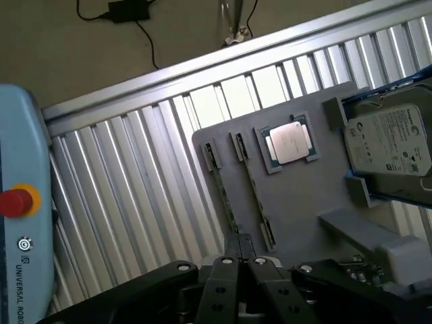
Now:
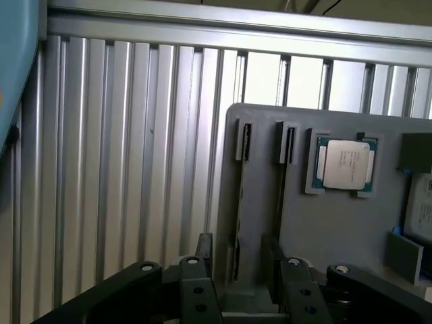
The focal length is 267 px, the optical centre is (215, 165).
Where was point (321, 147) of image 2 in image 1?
[266, 137]
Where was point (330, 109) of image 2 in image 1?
[263, 107]
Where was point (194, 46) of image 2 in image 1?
[150, 104]
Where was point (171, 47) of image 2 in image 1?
[136, 112]
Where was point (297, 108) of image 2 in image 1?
[238, 117]
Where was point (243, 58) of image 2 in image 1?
[188, 97]
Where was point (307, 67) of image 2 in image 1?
[235, 85]
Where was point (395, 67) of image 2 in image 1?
[297, 58]
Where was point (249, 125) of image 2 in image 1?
[208, 144]
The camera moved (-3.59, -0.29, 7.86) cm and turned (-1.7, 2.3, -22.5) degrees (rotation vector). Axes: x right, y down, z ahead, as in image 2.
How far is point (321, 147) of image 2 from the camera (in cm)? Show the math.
Match in image 1: (266, 137)
Lens distortion: small
With the camera's turn undone = (266, 137) rotated by (1.7, -2.3, 22.5) degrees = (264, 149)
Parallax in x = 264 - 321 = -57 px
Pixels from centre = 264 - 215 = 49 px
Depth = (focal length × move right - pixels from centre × move ahead) / parallax = (267 × (-3.59) - 49 × 7.86) / (-57) = (-958.53 - 385.14) / (-57) = -1343.67 / (-57) = 23.6 cm
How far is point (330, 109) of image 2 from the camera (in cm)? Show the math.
Match in image 1: (263, 107)
Lens distortion: small
With the camera's turn undone = (263, 107) rotated by (1.7, -2.3, 22.5) degrees = (272, 120)
Parallax in x = 272 - 330 = -58 px
Pixels from centre = 272 - 215 = 57 px
Depth = (focal length × move right - pixels from centre × move ahead) / parallax = (267 × (-3.59) - 57 × 7.86) / (-58) = (-958.53 - 448.02) / (-58) = -1406.55 / (-58) = 24.3 cm
